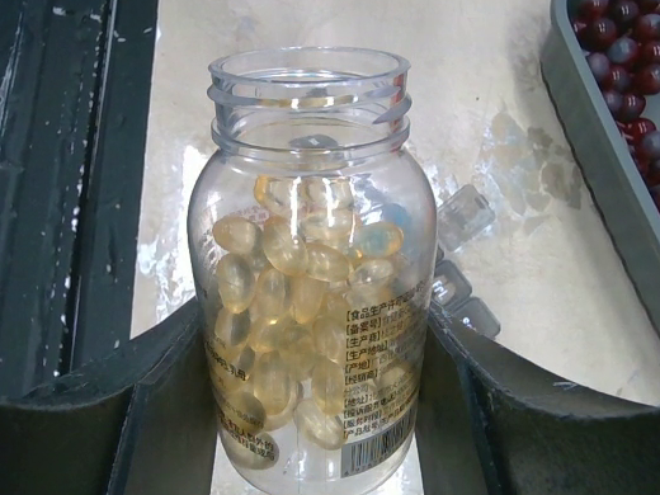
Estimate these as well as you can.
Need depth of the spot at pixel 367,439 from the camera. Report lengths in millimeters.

Approx. 105 millimeters

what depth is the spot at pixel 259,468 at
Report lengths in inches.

Approx. 4.3 inches

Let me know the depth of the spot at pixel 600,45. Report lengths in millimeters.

Approx. 343 millimeters

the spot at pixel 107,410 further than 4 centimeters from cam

Yes

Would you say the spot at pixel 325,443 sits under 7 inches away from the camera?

Yes

